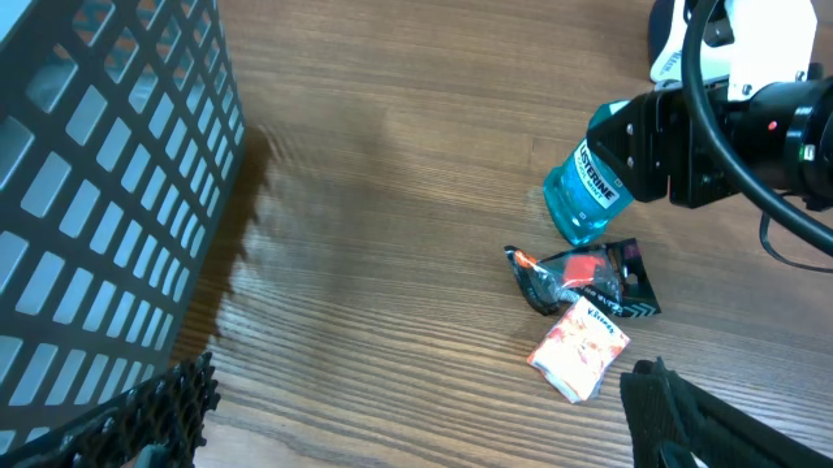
For it to be horizontally centred in the picture, the packet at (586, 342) would have to travel to the left.
The blue bottle is the target; the vertical direction the packet needs to travel in the image is up.
To sit at the horizontal centre of the frame, the blue bottle should move left.
